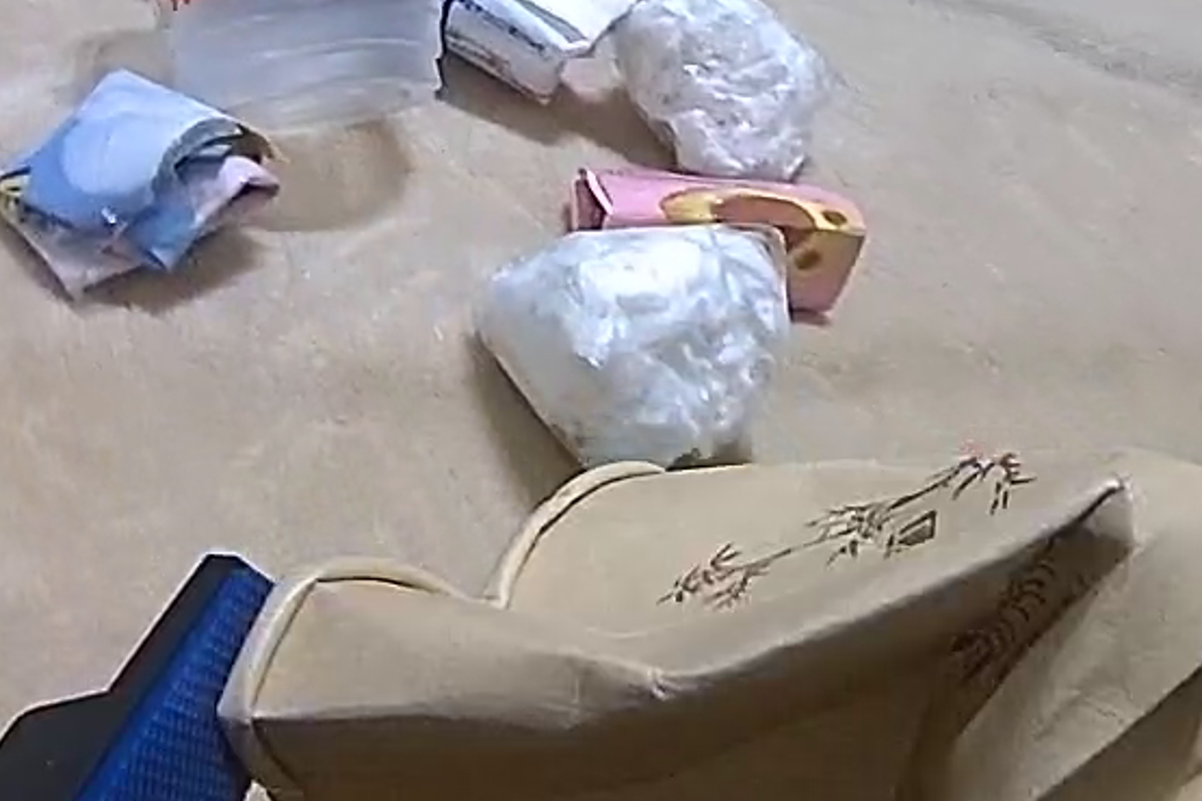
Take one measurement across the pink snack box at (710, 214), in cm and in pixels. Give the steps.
True size ≈ 6.5 cm
Endpoints: (588, 169), (852, 268)
Size in pixels = sqrt((852 - 588)^2 + (268 - 169)^2) = 282 px
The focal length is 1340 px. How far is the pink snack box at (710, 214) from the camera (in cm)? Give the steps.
Distance from the camera = focal length * true size / size in pixels = 1340 * 6.5 / 282 = 30.9 cm
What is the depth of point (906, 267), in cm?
35.3
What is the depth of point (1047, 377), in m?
0.337
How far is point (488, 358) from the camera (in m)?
0.267
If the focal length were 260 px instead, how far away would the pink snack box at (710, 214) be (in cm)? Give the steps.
Distance from the camera = focal length * true size / size in pixels = 260 * 6.5 / 282 = 6.0 cm
